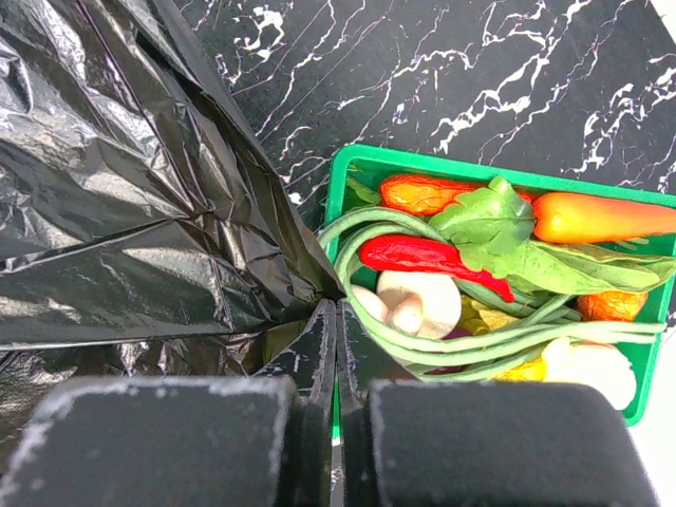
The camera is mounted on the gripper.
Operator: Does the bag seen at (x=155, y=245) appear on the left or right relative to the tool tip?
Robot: left
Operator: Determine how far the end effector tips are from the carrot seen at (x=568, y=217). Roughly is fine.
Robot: approx. 29 centimetres
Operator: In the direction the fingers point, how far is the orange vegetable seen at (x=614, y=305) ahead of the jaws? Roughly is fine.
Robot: approx. 14 centimetres
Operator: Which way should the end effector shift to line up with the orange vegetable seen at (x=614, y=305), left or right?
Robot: right
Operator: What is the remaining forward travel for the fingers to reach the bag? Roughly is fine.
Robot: approx. 7 centimetres
